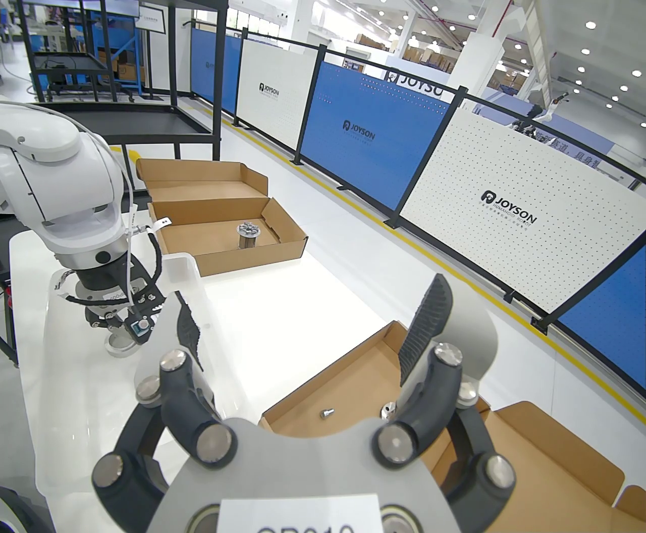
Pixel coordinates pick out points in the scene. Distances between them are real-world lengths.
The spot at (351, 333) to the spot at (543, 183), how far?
Around 1.55 m.
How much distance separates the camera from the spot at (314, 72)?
The camera is 2.02 m from the spot at (314, 72).
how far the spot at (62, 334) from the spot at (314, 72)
The distance is about 2.44 m.
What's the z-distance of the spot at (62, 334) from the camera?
The depth is 0.34 m.
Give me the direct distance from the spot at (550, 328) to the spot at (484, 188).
Roughly 0.97 m in a straight line.
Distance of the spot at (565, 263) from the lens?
Roughly 1.32 m from the viewpoint.
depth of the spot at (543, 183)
1.29 m or so.
